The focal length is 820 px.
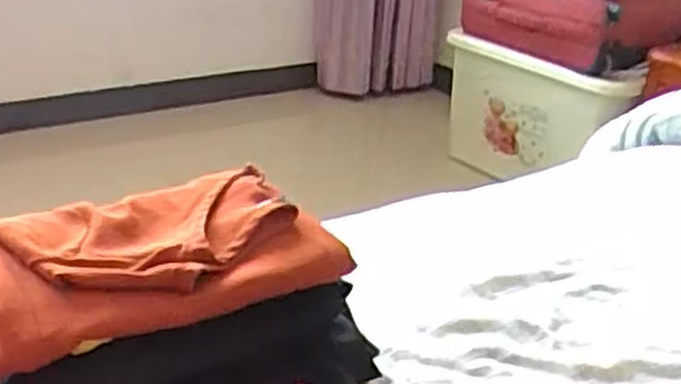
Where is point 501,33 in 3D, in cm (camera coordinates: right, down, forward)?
(47.9, -47.3, 256.1)

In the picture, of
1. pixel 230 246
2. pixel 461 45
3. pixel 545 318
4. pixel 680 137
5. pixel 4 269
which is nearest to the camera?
pixel 4 269

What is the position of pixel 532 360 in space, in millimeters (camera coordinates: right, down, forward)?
(167, 148, 731)

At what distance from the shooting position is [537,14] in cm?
248.5

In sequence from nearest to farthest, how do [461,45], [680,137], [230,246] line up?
[230,246] < [680,137] < [461,45]

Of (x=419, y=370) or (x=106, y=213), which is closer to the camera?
(x=106, y=213)

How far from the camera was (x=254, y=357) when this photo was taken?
1.831 feet

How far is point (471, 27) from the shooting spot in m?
2.638

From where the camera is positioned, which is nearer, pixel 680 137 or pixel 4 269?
pixel 4 269

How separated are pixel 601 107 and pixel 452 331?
1770mm

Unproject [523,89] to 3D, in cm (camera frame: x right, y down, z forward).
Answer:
(53.6, -30.1, 251.2)

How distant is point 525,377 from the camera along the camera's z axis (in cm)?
70.8

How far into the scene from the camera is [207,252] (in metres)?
0.564

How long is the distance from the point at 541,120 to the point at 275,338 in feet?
6.789

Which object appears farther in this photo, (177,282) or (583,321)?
(583,321)

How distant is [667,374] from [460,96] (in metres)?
2.059

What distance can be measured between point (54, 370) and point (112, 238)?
0.119 metres

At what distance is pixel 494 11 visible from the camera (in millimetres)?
2585

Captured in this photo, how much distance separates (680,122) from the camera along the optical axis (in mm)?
1350

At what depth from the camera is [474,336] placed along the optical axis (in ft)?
2.433

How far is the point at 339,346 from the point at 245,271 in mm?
96

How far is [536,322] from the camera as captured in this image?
0.785 meters

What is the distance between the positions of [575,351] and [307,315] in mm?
290
